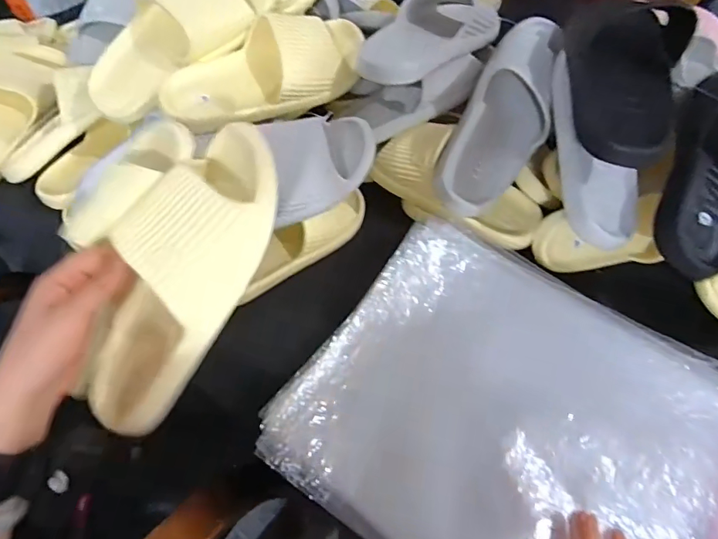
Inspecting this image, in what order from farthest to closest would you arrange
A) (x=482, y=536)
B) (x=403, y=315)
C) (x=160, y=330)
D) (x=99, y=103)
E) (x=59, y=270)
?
(x=99, y=103)
(x=403, y=315)
(x=482, y=536)
(x=160, y=330)
(x=59, y=270)

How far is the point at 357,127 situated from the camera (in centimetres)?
54.3

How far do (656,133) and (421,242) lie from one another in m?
0.247

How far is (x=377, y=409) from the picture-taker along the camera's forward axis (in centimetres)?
46.3

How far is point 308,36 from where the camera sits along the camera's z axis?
54.0cm

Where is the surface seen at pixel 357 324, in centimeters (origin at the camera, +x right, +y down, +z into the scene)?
(-0.1, 5.9, 49.2)

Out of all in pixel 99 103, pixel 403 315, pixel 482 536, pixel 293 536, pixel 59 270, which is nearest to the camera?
pixel 59 270

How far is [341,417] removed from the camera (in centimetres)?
45.2

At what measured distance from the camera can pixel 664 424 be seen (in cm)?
42.0

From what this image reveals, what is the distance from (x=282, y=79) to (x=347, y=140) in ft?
0.341

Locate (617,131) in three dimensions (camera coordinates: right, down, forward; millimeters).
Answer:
(248, -132, 439)

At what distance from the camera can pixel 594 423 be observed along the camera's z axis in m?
0.430

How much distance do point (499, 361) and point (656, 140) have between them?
25.6 cm

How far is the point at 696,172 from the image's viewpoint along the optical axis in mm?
480

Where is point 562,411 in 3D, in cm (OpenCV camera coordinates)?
(19.5, 13.7, 43.9)

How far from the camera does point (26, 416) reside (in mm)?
321

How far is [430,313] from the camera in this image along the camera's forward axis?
499 mm

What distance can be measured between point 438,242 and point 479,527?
28.6cm

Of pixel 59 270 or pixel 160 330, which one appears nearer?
pixel 59 270

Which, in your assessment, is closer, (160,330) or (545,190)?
(160,330)

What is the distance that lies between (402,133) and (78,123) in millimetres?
448

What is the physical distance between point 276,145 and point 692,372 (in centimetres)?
47.8

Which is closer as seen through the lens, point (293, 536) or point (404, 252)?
point (404, 252)
